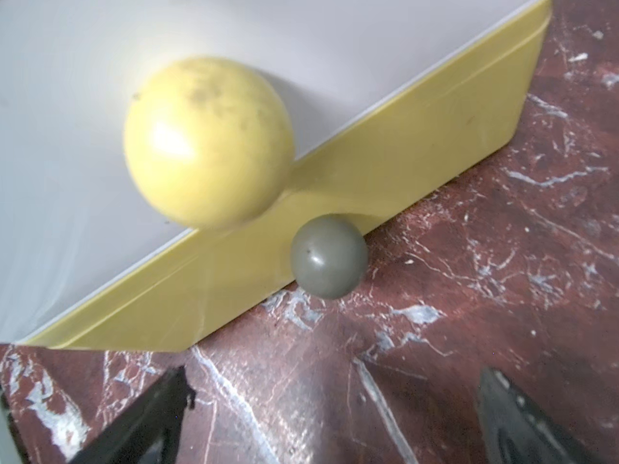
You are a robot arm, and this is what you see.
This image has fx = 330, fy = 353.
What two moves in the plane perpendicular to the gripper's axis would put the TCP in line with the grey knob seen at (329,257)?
left 1 mm; up 22 mm

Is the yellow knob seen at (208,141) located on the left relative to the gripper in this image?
yes

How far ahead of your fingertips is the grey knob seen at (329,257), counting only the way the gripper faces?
28 mm

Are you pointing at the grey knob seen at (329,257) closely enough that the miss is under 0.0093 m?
no

